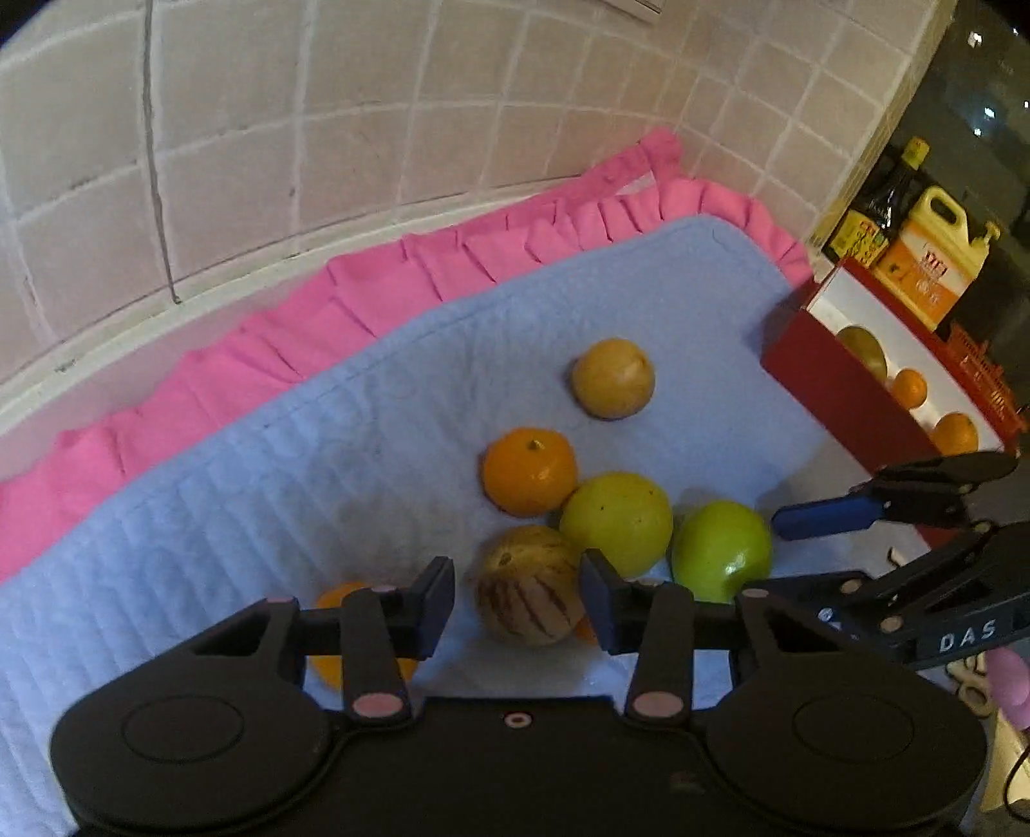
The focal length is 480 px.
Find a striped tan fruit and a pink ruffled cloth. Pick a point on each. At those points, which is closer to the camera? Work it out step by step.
Striped tan fruit: pixel (528, 586), depth ≈ 15.8 cm
Pink ruffled cloth: pixel (398, 284), depth ≈ 26.9 cm
Compare the depths: 15.8 < 26.9
Answer: striped tan fruit
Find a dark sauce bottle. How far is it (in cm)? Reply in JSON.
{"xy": [882, 206], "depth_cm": 48.5}
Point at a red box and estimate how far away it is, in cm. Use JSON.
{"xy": [837, 380], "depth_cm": 30.1}
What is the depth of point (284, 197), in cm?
21.6
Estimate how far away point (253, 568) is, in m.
0.164
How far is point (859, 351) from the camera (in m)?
0.330
